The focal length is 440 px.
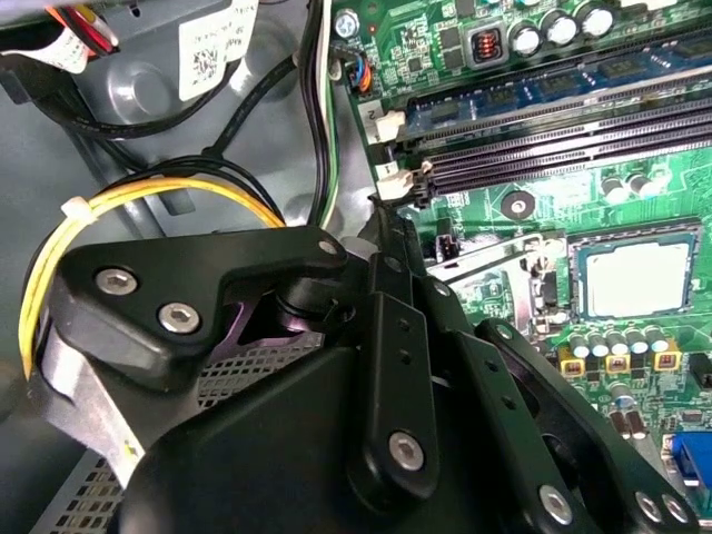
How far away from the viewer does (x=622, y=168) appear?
0.147m

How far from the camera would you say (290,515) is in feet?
0.181

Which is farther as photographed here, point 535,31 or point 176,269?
point 535,31

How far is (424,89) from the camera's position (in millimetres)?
142

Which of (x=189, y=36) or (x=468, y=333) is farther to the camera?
(x=468, y=333)

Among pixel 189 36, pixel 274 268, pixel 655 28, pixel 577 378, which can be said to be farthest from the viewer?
pixel 577 378

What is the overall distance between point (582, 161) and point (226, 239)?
0.376 ft

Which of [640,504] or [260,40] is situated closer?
[640,504]

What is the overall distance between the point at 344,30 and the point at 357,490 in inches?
4.94

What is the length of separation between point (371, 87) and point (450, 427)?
0.103 metres

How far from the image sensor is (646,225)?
15.6cm

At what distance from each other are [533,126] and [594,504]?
0.109 meters

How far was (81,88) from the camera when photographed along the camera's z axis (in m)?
0.172

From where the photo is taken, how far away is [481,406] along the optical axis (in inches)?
3.29

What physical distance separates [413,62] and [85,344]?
0.390 feet

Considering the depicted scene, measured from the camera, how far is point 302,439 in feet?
0.217

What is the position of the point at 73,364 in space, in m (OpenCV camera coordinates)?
(-0.046, 0.017, 0.072)

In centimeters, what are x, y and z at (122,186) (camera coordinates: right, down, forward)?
(-6.0, -2.0, 11.3)

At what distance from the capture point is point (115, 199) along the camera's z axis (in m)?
0.113

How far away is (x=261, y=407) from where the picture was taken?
6.8 cm

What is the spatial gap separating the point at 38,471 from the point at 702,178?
0.781 feet

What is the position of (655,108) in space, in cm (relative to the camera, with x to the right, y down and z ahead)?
(9.0, -4.6, 13.0)

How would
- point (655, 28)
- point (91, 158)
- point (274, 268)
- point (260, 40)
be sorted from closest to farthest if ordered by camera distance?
point (274, 268)
point (655, 28)
point (260, 40)
point (91, 158)
